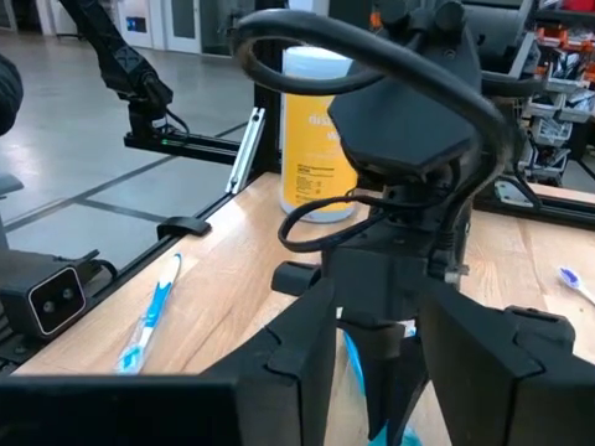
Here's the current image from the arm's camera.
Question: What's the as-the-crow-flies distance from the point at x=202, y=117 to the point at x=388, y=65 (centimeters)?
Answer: 361.2 centimeters.

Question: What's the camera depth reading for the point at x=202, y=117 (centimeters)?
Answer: 351.2 centimeters.

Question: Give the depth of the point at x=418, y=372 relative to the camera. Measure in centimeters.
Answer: 23.3 centimeters.

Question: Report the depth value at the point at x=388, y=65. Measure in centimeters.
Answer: 10.3 centimeters.

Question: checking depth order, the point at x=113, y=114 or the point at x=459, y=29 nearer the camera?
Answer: The point at x=459, y=29.

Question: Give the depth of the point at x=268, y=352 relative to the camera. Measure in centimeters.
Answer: 6.5 centimeters.

